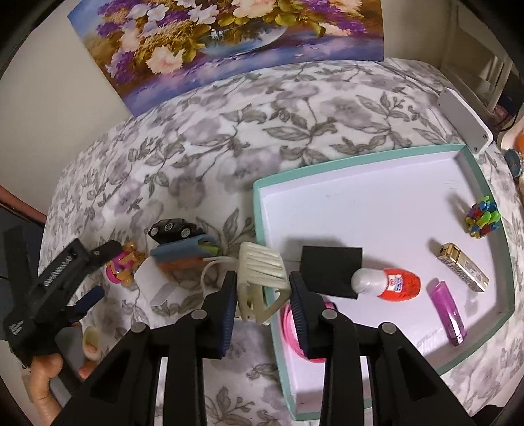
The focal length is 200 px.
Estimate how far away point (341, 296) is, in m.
0.139
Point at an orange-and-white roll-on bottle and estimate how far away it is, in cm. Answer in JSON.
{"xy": [390, 282], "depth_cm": 12.3}
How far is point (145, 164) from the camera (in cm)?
27.6
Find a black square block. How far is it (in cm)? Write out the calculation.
Pixel: (331, 269)
Edge pixels: (326, 295), (332, 246)
Size in pixels = sqrt((332 - 326)^2 + (295 - 246)^2) = 49 px
Physical size: about 3.9 cm
Distance = focal length * physical size / size in pixels = 200 * 3.9 / 49 = 15.9 cm
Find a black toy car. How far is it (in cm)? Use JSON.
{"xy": [173, 229], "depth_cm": 19.8}
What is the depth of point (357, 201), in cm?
18.8
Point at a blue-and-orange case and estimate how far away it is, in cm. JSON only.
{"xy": [183, 254], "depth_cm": 17.8}
